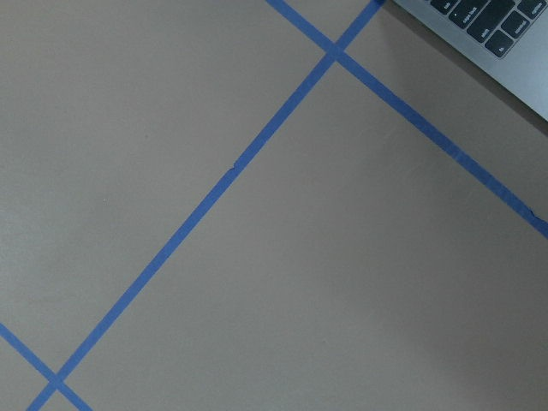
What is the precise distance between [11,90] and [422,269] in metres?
0.412

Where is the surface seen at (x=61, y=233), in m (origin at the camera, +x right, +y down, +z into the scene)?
(-0.201, 0.025, 0.376)

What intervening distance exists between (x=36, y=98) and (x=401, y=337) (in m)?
0.398

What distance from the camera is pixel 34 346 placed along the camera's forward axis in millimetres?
384

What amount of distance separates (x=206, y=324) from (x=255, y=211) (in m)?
0.113

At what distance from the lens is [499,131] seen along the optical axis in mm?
329

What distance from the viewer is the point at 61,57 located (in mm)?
368

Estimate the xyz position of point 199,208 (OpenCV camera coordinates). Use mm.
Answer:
(-68, 1, 361)

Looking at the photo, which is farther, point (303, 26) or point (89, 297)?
point (89, 297)

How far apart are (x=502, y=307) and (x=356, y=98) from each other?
216 millimetres

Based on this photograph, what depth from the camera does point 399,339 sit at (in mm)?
346

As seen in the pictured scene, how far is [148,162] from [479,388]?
35.3 cm

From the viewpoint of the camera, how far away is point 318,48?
34.3 cm

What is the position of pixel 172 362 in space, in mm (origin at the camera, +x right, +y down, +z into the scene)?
(-94, 145, 370)

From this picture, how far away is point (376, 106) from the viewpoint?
0.340 metres

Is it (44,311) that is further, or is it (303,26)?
(44,311)

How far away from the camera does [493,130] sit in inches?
12.99

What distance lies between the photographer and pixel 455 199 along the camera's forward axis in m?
0.336

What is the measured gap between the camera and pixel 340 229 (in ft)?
1.140

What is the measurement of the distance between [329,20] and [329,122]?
0.287ft

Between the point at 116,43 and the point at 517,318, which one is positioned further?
the point at 116,43
